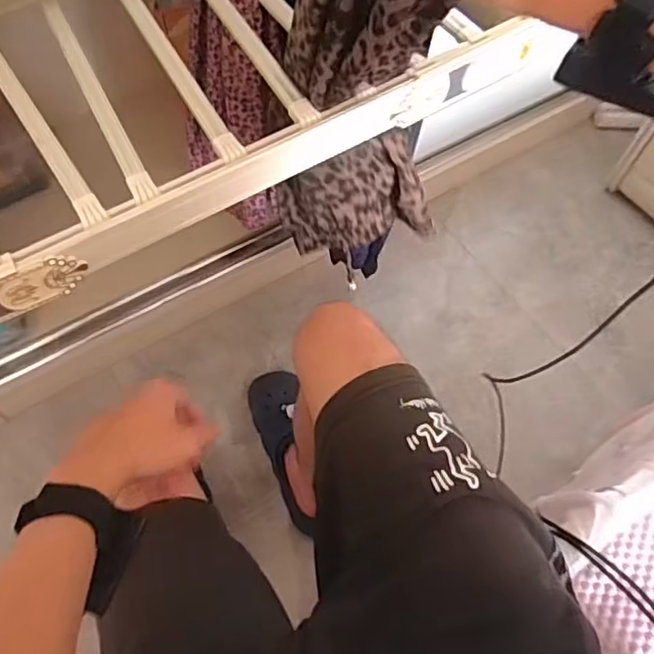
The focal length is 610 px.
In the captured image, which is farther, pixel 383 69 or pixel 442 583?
pixel 383 69

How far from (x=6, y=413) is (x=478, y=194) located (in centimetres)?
110.0

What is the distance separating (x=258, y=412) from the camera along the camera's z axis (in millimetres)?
1141

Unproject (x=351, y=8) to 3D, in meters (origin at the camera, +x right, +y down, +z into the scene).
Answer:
(0.016, -0.254, 0.469)

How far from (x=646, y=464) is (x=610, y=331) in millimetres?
621

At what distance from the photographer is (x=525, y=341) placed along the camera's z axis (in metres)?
1.31

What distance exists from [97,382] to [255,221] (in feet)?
1.45

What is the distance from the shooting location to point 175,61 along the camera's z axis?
2.062 feet

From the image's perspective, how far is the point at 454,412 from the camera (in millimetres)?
1212

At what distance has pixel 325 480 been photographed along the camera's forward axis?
0.61 metres

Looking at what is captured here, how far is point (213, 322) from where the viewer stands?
1.22 meters

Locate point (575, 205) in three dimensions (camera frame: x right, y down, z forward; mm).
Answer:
(593, -306, 1528)

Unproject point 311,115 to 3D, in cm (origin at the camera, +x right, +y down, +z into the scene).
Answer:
(-2.0, -21.7, 60.2)

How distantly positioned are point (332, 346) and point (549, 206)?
112.2 cm

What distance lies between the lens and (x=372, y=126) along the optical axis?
0.64 m

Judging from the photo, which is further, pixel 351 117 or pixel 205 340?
pixel 205 340

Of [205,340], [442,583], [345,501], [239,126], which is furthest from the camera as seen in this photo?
[205,340]

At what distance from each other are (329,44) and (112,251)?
0.883 feet

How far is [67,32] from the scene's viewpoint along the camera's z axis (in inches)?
25.49

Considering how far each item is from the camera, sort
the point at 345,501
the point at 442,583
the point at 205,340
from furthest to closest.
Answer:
the point at 205,340 → the point at 345,501 → the point at 442,583

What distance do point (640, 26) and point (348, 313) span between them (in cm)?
37.3

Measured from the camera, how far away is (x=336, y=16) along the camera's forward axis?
482 mm

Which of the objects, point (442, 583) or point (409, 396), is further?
point (409, 396)
